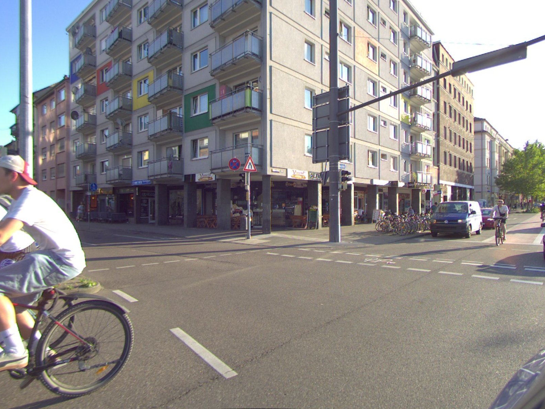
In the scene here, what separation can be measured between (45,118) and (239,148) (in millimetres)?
39340

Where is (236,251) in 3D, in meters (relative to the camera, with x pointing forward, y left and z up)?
(11.96, 1.28, -1.60)

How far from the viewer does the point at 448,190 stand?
4423cm

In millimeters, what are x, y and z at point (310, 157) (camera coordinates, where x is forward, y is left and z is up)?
(20723, -2269, 2764)

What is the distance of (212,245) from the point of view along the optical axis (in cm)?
1394

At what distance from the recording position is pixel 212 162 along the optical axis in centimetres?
1967

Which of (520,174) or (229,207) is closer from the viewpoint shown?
(229,207)

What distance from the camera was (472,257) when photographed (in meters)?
10.3

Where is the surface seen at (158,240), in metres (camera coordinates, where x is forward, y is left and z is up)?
(16.51, 5.65, -1.69)

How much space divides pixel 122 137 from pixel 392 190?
24265mm

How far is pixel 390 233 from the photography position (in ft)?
60.7

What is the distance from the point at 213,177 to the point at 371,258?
1287cm

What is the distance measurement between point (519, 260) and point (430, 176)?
91.0 feet

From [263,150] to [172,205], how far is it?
44.9 feet

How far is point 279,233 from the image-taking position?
1771 centimetres

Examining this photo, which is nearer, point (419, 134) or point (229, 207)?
point (229, 207)

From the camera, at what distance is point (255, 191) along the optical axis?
1002 inches

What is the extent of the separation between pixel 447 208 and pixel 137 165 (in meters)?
22.6

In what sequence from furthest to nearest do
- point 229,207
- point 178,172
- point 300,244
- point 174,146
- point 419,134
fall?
point 419,134 → point 174,146 → point 178,172 → point 229,207 → point 300,244

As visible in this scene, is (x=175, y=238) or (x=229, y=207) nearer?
(x=175, y=238)

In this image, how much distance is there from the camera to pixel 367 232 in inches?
748

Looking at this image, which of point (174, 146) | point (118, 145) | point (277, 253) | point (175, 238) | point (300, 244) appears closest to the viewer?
point (277, 253)

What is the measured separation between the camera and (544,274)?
758 centimetres
